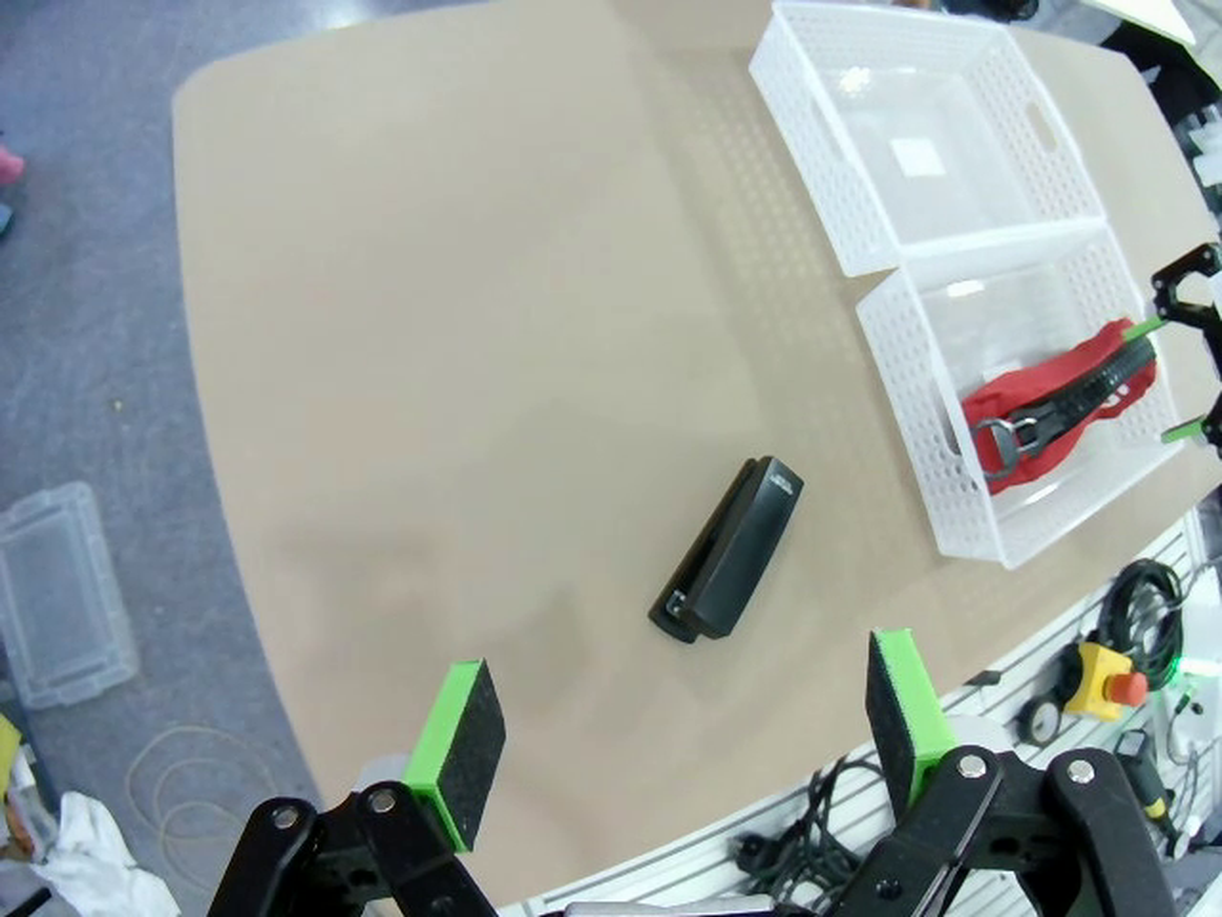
The length of the stapler @ (x=730, y=551) is about 12.0 cm.
